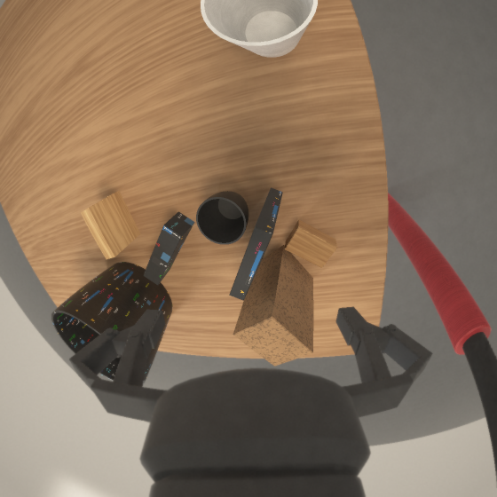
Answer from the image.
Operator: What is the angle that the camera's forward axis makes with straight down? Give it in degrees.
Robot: 33
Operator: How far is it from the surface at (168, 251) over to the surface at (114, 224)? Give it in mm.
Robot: 91
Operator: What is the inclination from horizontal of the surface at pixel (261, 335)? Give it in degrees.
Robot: 0
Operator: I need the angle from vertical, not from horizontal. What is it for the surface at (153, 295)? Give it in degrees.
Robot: 8
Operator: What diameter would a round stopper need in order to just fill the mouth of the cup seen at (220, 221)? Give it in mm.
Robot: 51
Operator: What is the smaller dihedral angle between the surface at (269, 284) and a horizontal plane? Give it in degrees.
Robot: 90
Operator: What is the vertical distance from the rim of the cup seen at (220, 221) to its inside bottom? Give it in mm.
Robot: 45
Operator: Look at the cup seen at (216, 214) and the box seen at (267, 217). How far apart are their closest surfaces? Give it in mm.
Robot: 9
